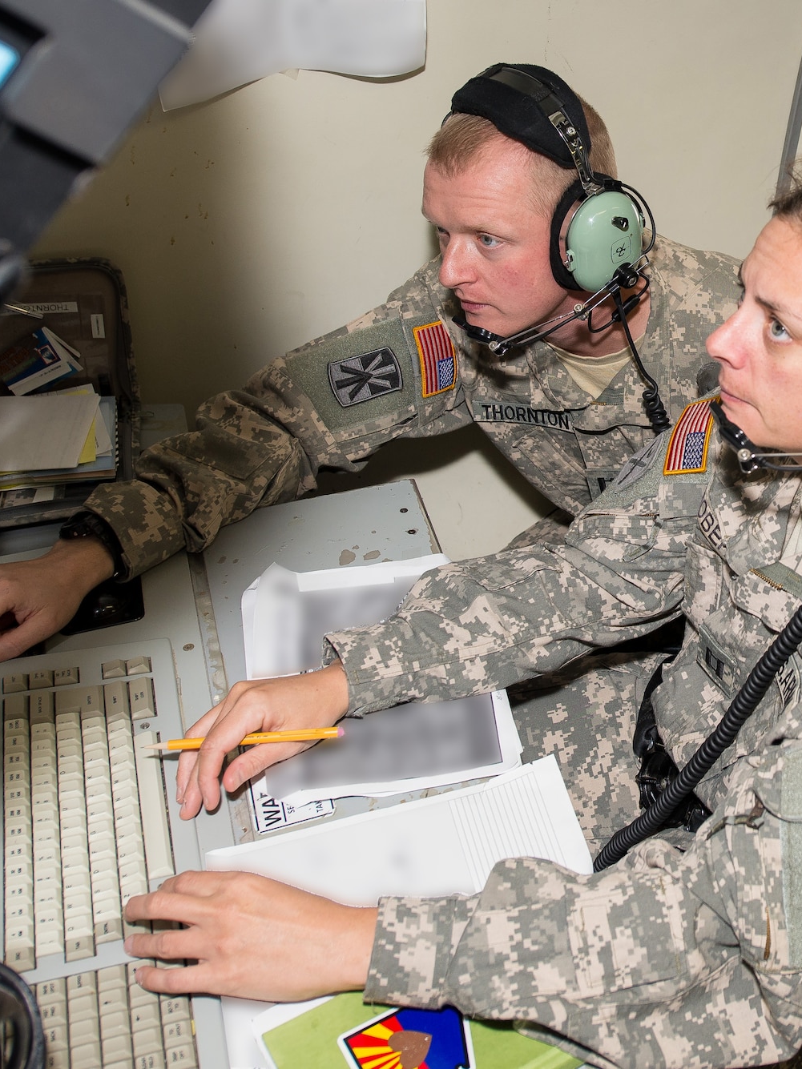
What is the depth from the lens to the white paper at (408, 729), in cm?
110.9
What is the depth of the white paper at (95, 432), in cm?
141.7
